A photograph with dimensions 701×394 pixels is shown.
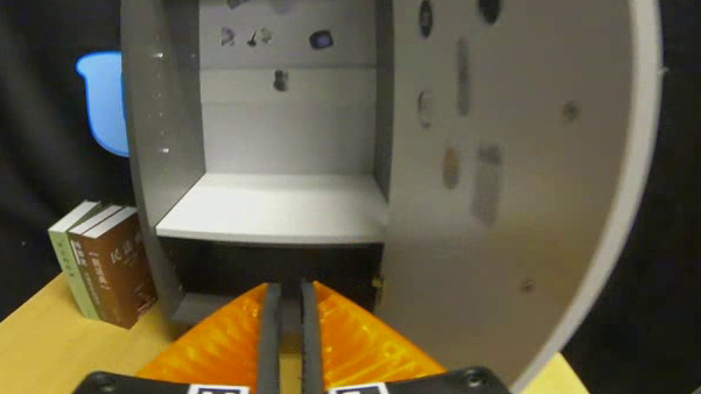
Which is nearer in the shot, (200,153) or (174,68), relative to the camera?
(174,68)

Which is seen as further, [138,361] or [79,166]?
[79,166]

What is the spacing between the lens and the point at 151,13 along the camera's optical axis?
41.6 centimetres

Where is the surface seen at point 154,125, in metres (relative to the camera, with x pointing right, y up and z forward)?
(-0.277, 0.109, 0.483)

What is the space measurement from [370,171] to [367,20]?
0.348 meters

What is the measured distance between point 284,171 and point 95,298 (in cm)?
49.1

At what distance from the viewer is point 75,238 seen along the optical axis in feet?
1.746

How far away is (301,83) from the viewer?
27.19 inches

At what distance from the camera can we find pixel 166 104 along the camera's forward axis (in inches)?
20.33

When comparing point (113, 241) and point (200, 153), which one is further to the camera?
point (200, 153)

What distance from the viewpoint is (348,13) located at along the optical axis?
64.3 centimetres

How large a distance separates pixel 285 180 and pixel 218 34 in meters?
0.347

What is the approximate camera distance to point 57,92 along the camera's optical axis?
2.297ft

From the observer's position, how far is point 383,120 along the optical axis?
670 mm

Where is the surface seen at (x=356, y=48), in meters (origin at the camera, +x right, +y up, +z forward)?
(0.017, 0.320, 0.673)

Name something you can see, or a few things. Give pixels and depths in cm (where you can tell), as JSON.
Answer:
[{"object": "pale shelf", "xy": [278, 209], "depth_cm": 58.0}, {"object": "grey cabinet", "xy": [167, 75], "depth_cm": 50.7}, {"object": "wooden table", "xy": [39, 372]}]

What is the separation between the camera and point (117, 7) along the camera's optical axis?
65.2cm

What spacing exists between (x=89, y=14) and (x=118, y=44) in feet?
0.417
